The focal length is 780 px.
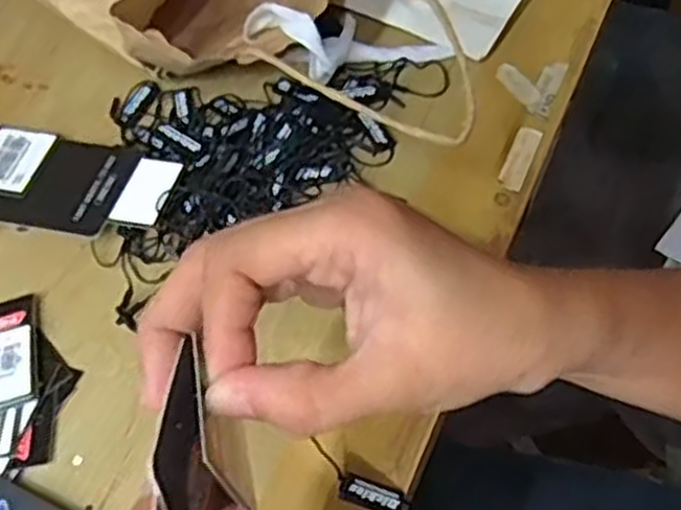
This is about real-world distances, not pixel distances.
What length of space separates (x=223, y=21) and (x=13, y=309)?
0.589 feet

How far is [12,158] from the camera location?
0.402 m

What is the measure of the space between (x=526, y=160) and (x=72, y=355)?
0.727ft

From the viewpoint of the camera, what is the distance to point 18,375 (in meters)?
0.342

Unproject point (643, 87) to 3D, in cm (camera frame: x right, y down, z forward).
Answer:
(40.2, -22.2, 97.0)

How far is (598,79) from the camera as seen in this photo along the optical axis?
0.969m

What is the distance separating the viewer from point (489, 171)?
367 mm

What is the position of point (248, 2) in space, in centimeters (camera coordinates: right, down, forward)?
(-4.7, -13.6, 42.0)

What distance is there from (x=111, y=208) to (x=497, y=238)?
0.177 meters

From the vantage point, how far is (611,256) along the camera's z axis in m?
0.898

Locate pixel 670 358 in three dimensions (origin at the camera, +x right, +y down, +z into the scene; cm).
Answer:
(11.7, 3.7, 26.4)

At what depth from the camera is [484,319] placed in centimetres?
20.7

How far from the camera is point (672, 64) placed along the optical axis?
986 millimetres

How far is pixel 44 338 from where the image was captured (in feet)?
1.170

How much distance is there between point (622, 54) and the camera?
984 mm

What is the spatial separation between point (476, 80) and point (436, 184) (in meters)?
0.068

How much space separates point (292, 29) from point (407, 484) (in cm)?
20.9
